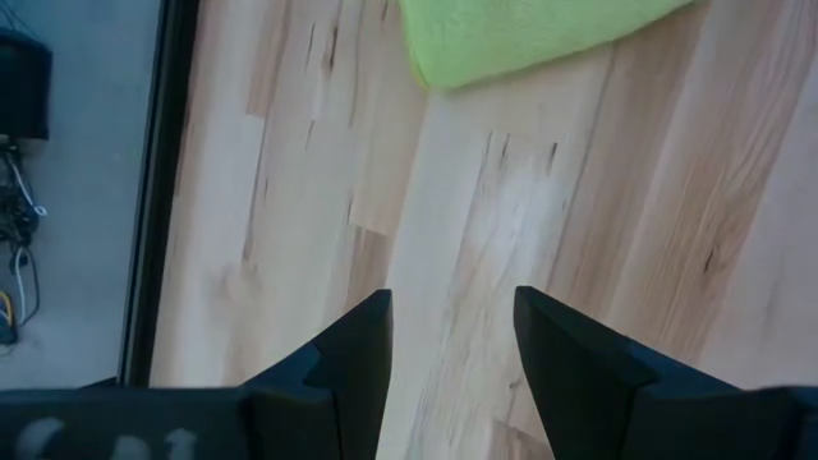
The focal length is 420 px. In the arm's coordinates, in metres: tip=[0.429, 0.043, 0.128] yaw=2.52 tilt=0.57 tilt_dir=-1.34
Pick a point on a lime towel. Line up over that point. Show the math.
Lime towel: pixel (476, 38)
Where the gripper would land: (537, 272)
Offset right in the picture ≈ -0.031 m
Offset up in the picture ≈ 0.135 m
Picture right, in the arm's axes = (cos(yaw), sin(yaw)) = (cos(2.52), sin(2.52)) = (-0.813, 0.582)
Picture up, in the arm's axes = (-sin(yaw), cos(yaw)) = (-0.582, -0.813)
Move = offset right × picture right + offset up × picture up = -0.031 × (-0.813, 0.582) + 0.135 × (-0.582, -0.813) = (-0.053, -0.128) m
Goal = tip + move = (0.429, 0.043) + (-0.053, -0.128) = (0.376, -0.085) m
Distance to move = √((-0.053)² + (-0.128)²) = 0.139 m
Lined up to begin with (within 0.02 m)? 0.139 ≥ 0.02, so no
